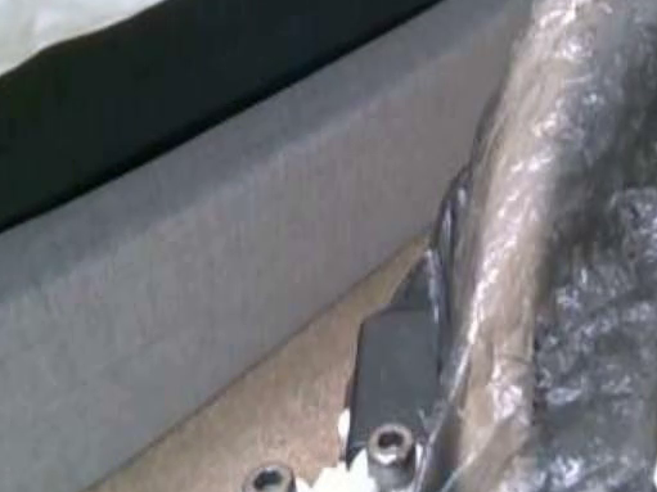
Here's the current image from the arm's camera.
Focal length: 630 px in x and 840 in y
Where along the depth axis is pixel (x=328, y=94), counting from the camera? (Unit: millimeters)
Depth: 523 millimeters.
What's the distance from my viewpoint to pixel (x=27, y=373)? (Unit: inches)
Roughly 17.9 inches from the viewpoint.
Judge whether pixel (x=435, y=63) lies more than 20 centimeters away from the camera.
Yes
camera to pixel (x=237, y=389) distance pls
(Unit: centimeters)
I'd say 58.5 centimeters.
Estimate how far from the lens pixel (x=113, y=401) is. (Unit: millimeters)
Close to 514 millimeters.
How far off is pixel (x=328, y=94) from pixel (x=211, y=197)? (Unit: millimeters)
Somewhere around 113 millimeters.
